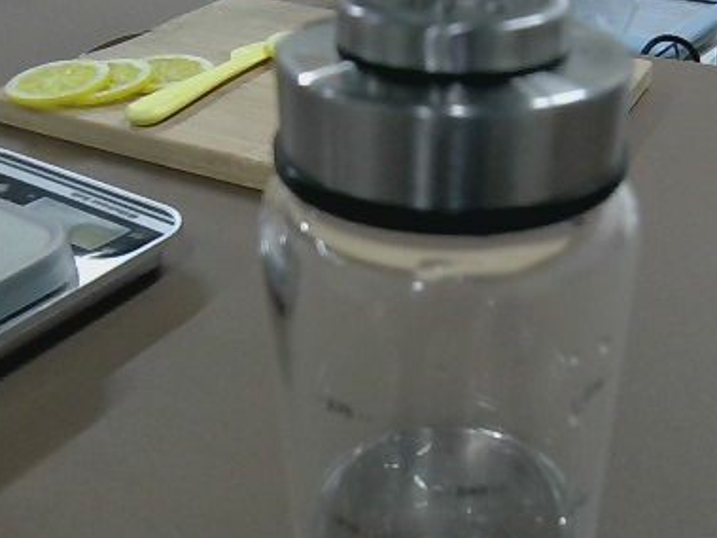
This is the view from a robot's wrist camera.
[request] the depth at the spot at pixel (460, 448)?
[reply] 0.135 m.
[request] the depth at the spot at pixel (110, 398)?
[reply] 0.319 m.
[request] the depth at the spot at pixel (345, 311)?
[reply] 0.127 m.
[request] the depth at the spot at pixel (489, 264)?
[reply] 0.120 m.
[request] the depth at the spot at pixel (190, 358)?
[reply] 0.337 m.
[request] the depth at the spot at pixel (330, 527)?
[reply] 0.147 m.
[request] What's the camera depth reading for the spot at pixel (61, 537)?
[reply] 0.266 m or so.
